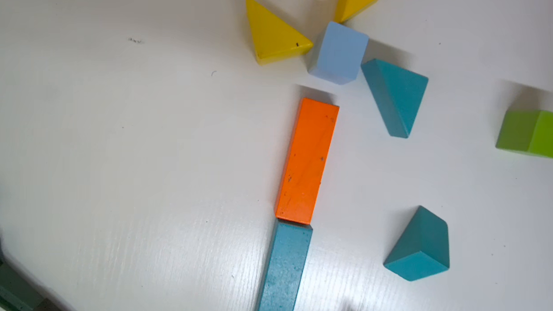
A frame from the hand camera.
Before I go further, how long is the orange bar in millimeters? about 88 millimeters
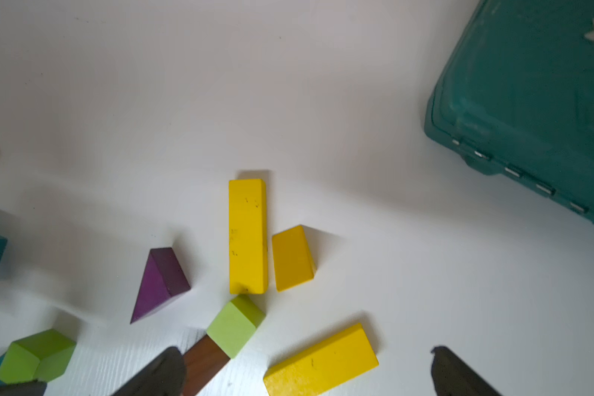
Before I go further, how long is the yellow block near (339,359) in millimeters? about 90 millimeters
